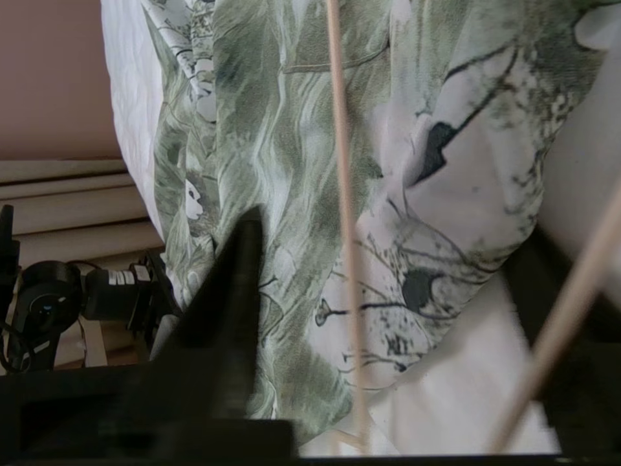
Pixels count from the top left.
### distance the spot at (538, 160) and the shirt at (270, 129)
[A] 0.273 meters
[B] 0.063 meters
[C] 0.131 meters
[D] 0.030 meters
[C] 0.131 meters

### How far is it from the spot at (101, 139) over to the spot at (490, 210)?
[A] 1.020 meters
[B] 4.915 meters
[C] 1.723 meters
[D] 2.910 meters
[C] 1.723 meters

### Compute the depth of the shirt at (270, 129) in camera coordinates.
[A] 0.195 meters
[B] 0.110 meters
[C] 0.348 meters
[A] 0.195 meters

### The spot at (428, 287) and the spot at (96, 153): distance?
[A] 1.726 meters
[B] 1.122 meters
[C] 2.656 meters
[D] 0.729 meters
[A] 1.726 meters

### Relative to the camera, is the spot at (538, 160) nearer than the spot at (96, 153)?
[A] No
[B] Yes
[B] Yes

